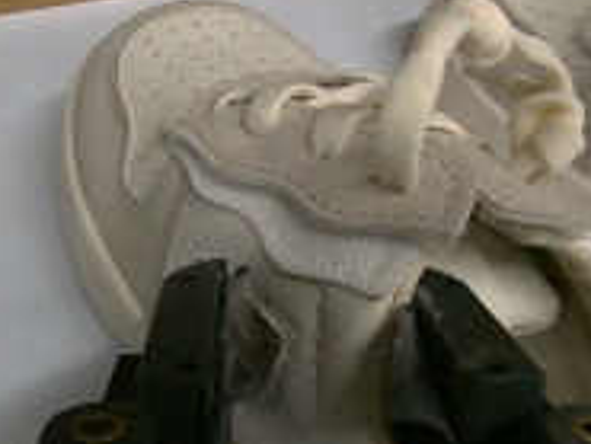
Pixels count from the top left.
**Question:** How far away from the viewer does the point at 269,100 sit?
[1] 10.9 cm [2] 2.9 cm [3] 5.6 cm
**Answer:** 1

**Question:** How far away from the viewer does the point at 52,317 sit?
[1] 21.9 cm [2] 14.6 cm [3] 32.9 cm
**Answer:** 2

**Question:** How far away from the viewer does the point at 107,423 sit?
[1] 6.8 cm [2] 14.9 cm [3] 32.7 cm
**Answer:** 1

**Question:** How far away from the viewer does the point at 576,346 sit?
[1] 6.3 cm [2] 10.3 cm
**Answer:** 2

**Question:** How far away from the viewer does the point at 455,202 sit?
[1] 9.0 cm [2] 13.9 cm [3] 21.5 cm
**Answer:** 1

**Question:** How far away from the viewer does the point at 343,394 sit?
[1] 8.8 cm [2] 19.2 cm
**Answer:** 1

